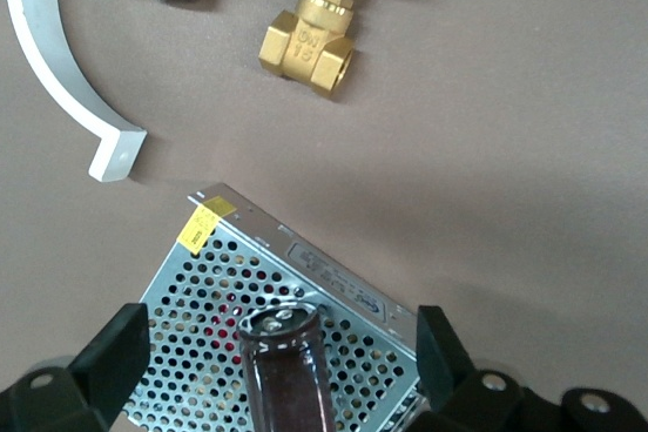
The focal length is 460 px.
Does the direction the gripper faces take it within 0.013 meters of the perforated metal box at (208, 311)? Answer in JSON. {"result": false}
